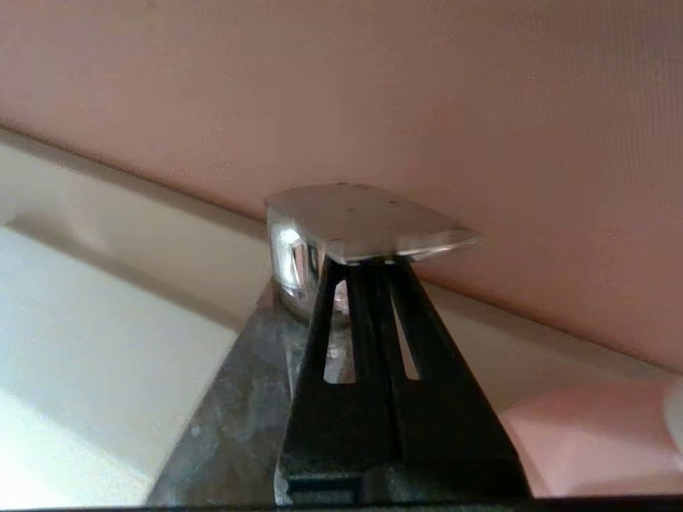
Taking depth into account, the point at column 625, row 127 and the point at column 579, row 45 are three centimetres apart.
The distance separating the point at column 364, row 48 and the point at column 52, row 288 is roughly twenty-seven centimetres.
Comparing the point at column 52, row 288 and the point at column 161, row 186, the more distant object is the point at column 52, row 288.
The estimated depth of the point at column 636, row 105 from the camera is fourteen centimetres.
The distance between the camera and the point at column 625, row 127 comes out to fourteen centimetres.
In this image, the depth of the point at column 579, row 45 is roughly fourteen centimetres.
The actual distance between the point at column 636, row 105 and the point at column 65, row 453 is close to thirty centimetres.
